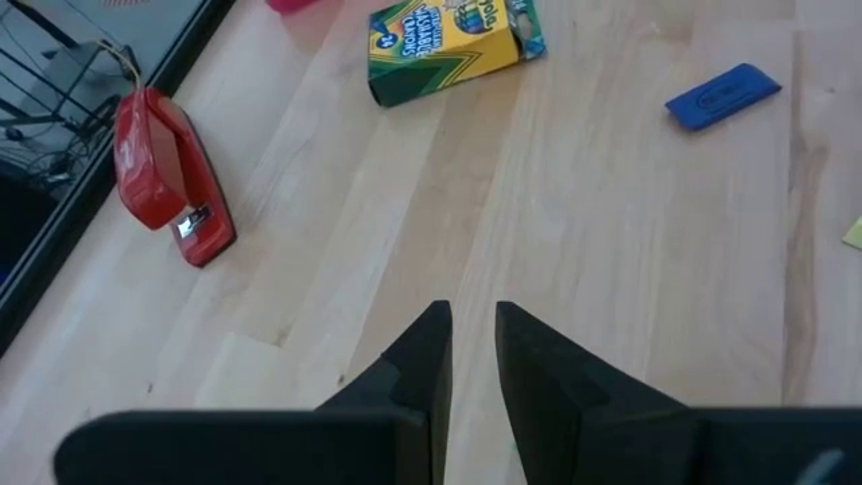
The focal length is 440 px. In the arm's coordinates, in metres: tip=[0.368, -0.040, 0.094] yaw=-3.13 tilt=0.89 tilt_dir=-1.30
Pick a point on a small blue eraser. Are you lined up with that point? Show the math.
Small blue eraser: pixel (723, 96)
Spot straight below the gripper: (525, 394)
Error right in the image ≈ 0.115 m
Error up in the image ≈ 0.136 m
Image right, in the arm's axes = (cos(yaw), sin(yaw)) = (cos(-3.13), sin(-3.13)) = (-1.000, -0.012)
Image up, in the arm's axes = (-sin(yaw), cos(yaw)) = (0.012, -1.000)
Move = error right · image right + error up · image up = 0.115 · (-1.000, -0.012) + 0.136 · (0.012, -1.000) = (-0.113, -0.137) m
Goal = tip + move = (0.368, -0.040) + (-0.113, -0.137) = (0.255, -0.177) m
Distance to move = √((-0.113)² + (-0.137)²) = 0.178 m
Lined up (within 0.02 m)? 0.178 ≥ 0.02, so no
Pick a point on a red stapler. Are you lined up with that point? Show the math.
Red stapler: pixel (170, 175)
Spot straight below the gripper: (525, 394)
Error right in the image ≈ -0.209 m
Error up in the image ≈ 0.140 m
Image right, in the arm's axes = (cos(yaw), sin(yaw)) = (cos(-3.13), sin(-3.13)) = (-1.000, -0.012)
Image up, in the arm's axes = (-sin(yaw), cos(yaw)) = (0.012, -1.000)
Move = error right · image right + error up · image up = -0.209 · (-1.000, -0.012) + 0.140 · (0.012, -1.000) = (0.211, -0.137) m
Goal = tip + move = (0.368, -0.040) + (0.211, -0.137) = (0.579, -0.177) m
Distance to move = √(0.211² + (-0.137)²) = 0.252 m
Lined up (within 0.02 m)? 0.252 ≥ 0.02, so no
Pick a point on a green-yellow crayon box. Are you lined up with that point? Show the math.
Green-yellow crayon box: pixel (453, 49)
Spot straight below the gripper: (525, 394)
Error right in the image ≈ -0.021 m
Error up in the image ≈ 0.202 m
Image right, in the arm's axes = (cos(yaw), sin(yaw)) = (cos(-3.13), sin(-3.13)) = (-1.000, -0.012)
Image up, in the arm's axes = (-sin(yaw), cos(yaw)) = (0.012, -1.000)
Move = error right · image right + error up · image up = -0.021 · (-1.000, -0.012) + 0.202 · (0.012, -1.000) = (0.023, -0.202) m
Goal = tip + move = (0.368, -0.040) + (0.023, -0.202) = (0.391, -0.242) m
Distance to move = √(0.023² + (-0.202)²) = 0.203 m
Lined up (within 0.02 m)? 0.203 ≥ 0.02, so no
